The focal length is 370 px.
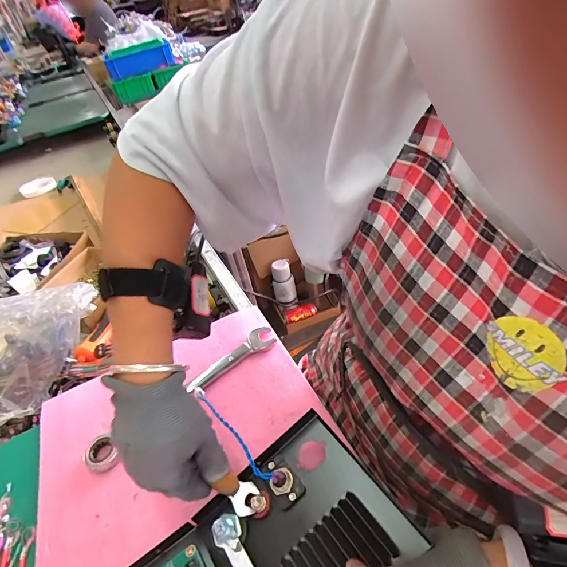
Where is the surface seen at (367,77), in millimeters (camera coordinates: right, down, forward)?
(46, -111, 200)

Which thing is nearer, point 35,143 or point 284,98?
point 284,98

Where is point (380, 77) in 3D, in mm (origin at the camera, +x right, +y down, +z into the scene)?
(52, -111, 200)

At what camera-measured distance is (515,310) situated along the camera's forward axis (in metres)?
0.18

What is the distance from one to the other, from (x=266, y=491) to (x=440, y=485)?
0.435 feet

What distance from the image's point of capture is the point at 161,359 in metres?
0.28

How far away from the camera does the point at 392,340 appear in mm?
237

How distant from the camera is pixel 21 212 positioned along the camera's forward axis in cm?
109.1

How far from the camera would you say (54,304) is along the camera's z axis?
1.508 ft

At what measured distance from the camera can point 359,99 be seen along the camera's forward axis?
20.7 centimetres

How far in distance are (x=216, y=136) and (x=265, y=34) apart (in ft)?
0.22

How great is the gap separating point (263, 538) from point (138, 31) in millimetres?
2666

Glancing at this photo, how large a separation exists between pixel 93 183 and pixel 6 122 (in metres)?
0.63

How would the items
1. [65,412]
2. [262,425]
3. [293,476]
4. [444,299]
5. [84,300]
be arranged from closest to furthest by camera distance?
[444,299] < [293,476] < [262,425] < [65,412] < [84,300]

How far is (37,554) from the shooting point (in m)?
0.32

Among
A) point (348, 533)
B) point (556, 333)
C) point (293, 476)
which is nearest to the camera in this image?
point (556, 333)

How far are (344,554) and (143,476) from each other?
0.499ft

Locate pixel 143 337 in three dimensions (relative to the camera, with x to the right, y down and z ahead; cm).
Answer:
(-10.3, 4.0, 27.2)

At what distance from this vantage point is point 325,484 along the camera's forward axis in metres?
0.29

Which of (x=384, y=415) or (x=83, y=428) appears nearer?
(x=384, y=415)

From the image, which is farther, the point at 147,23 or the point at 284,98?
the point at 147,23

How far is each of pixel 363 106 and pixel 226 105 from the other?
9.0 centimetres

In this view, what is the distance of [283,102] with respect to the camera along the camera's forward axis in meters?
0.23
